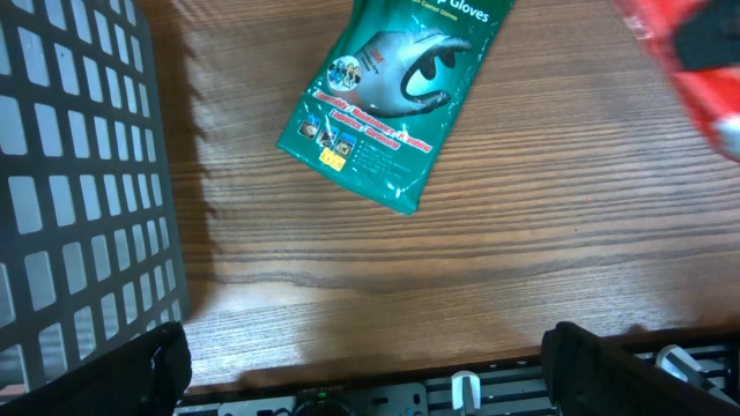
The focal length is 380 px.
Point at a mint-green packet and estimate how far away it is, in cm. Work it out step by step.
Position in the image: (371, 121)
Endpoints: (331, 48), (459, 108)
Size in pixels = sqrt((459 - 331)^2 + (108 - 48)^2) = 141 px
True size ≈ 12.6 cm
Distance from the camera = focal length * true size / size in pixels = 380 * 12.6 / 141 = 34.0 cm
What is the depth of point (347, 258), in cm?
36.5
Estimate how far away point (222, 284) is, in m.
0.366
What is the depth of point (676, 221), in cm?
36.5
